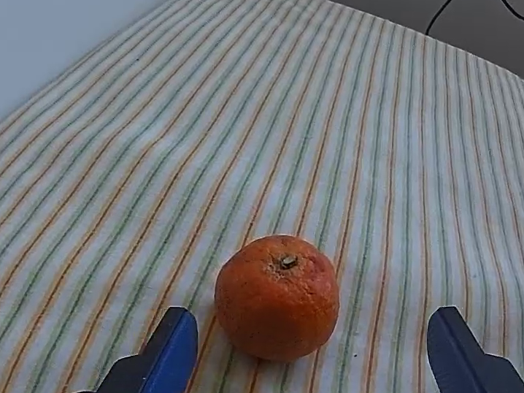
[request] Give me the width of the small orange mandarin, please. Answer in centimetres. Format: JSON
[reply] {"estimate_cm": 3.6}
